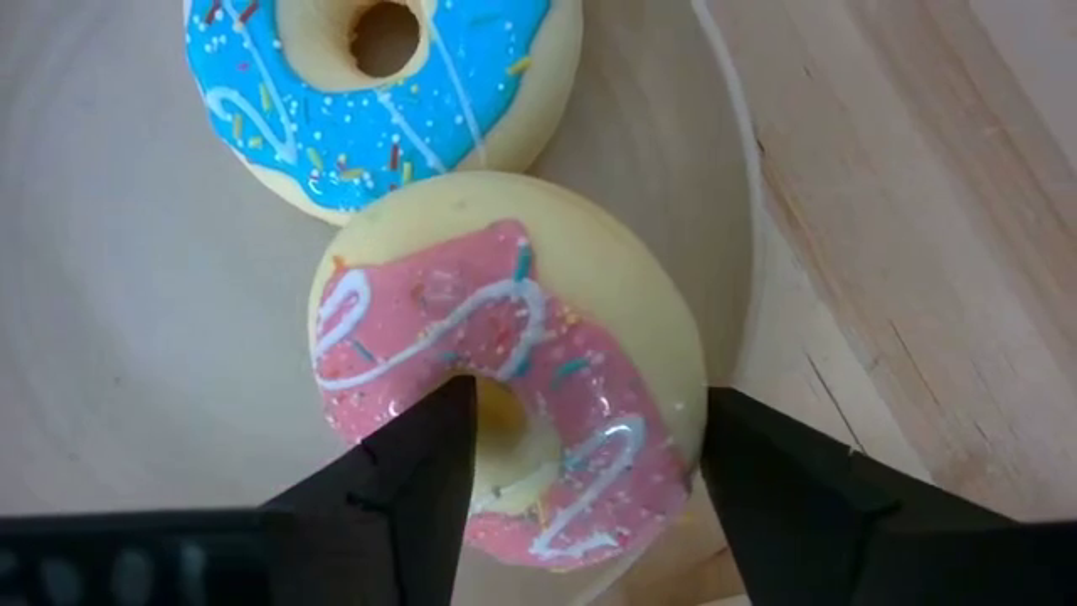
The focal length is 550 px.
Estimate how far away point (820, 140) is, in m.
0.144
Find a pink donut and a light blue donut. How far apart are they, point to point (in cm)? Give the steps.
Pink donut: at (431, 313), depth ≈ 8.7 cm
Light blue donut: at (360, 142), depth ≈ 10.7 cm
Difference in the image plane ≈ 3.8 cm
Depth difference = 10.7 - 8.7 = 2.0 cm
Distance = √(difference in the image plane² + depth difference²) = √(3.8² + 2.0²) = 4.3 cm
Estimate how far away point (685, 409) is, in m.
0.091
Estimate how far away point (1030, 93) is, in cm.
14.4
